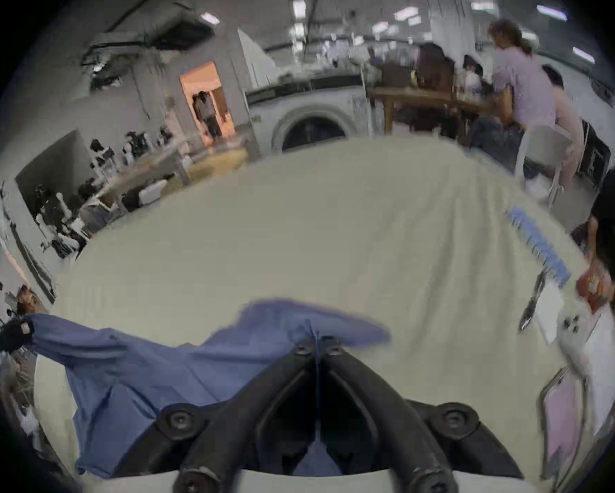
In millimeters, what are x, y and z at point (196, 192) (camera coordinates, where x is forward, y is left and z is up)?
(622, 397, 192)

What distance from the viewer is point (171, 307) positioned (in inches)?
10.56

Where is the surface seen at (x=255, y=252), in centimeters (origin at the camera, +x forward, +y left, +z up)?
(32.0, 8.6, -0.9)

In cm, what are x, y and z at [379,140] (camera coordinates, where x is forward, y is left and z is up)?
(63.9, -26.4, 39.8)

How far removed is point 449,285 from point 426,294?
3.6cm

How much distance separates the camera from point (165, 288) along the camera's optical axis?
0.995 ft

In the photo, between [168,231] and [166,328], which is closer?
[166,328]

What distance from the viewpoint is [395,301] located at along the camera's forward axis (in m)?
0.211

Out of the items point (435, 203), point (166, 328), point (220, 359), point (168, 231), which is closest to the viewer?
point (220, 359)

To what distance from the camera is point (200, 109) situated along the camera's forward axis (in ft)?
13.864

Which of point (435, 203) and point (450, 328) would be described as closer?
point (450, 328)

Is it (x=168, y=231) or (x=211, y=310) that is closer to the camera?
(x=211, y=310)

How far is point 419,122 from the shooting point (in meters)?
1.286

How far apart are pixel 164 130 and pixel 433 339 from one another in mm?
4007

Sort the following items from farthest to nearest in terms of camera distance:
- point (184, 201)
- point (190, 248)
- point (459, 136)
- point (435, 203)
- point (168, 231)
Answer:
point (459, 136)
point (184, 201)
point (168, 231)
point (190, 248)
point (435, 203)

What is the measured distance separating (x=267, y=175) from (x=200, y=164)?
1433 mm

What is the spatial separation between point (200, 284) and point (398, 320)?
29.7 centimetres

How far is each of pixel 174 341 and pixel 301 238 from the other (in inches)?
10.14

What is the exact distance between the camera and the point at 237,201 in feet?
1.556

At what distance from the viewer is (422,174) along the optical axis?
40.7 centimetres

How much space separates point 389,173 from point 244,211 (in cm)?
35.3

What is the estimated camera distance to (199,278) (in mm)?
304

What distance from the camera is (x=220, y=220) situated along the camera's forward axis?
424 millimetres
